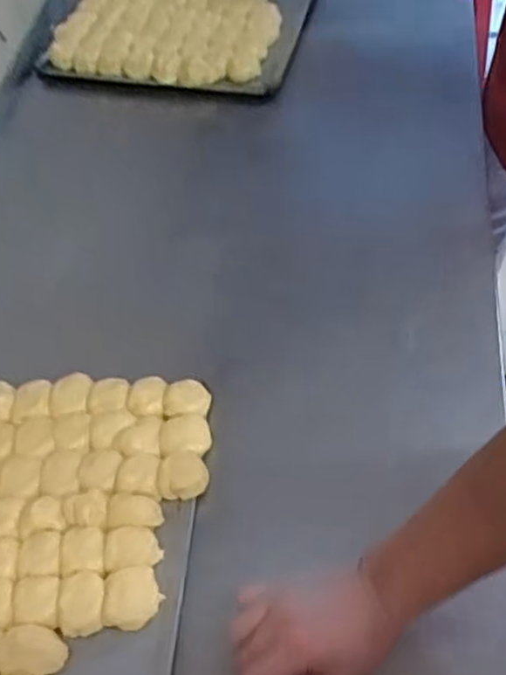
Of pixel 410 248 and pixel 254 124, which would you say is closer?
pixel 410 248

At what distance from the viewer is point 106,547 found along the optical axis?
56.8 centimetres

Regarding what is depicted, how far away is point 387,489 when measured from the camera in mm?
606

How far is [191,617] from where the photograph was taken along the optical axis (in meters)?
0.530

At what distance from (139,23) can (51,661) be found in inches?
36.83

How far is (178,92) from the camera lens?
3.561ft

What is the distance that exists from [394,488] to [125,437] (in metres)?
0.248

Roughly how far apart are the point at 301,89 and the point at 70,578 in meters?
0.767

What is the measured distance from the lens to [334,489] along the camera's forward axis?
61.5cm

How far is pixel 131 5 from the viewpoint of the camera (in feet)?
3.987

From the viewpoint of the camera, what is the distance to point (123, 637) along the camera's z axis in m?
0.518

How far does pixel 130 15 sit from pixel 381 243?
56.4cm

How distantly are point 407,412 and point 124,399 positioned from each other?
265 millimetres

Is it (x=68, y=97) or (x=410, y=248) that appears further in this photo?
(x=68, y=97)

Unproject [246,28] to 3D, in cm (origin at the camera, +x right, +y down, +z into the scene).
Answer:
(0.2, -41.2, 115.8)

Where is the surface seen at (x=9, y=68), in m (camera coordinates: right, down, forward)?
(-0.319, -0.336, 1.136)

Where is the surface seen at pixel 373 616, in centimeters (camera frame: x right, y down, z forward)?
(8.2, 19.1, 44.7)

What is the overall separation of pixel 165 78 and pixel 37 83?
7.33 inches

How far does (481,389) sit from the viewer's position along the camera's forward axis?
66.3cm

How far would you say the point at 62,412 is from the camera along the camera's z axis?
0.683 meters
